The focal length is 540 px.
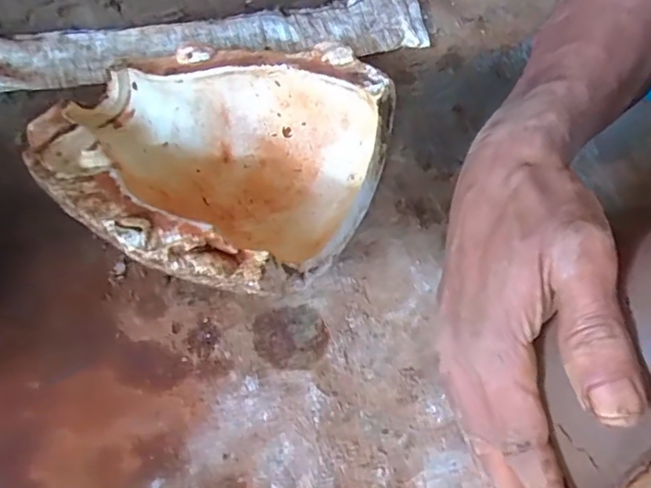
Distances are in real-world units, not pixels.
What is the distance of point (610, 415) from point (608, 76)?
172mm

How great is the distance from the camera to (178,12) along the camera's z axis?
0.51 metres

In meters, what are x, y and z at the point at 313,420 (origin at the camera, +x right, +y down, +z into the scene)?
(-0.007, 0.103, 0.313)

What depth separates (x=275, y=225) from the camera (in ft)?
1.20

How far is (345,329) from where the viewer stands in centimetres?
34.7

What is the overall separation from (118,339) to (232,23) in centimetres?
32.8

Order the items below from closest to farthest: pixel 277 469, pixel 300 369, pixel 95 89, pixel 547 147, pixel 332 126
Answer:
pixel 547 147, pixel 277 469, pixel 300 369, pixel 332 126, pixel 95 89

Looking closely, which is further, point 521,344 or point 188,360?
point 188,360

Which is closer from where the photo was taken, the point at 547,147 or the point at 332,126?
the point at 547,147

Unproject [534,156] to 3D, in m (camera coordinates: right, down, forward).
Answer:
(0.095, -0.040, 0.243)

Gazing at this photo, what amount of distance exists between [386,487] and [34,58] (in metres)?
0.47

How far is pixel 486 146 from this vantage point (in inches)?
10.22

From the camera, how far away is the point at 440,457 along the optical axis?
0.993 feet

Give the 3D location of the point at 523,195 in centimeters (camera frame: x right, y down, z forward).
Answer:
(8.5, -2.1, 22.9)

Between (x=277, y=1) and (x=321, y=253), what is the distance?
0.32 m

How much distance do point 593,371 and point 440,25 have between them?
0.43 meters

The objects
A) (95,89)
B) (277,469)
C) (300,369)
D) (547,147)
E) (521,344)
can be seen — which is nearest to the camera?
(521,344)

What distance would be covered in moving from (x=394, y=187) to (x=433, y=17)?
232mm

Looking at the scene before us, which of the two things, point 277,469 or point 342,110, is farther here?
point 342,110

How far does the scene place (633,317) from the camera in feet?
0.66

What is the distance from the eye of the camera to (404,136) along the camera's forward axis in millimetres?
444

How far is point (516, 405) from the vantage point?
0.22 m

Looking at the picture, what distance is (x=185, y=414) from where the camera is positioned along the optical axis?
1.025 ft
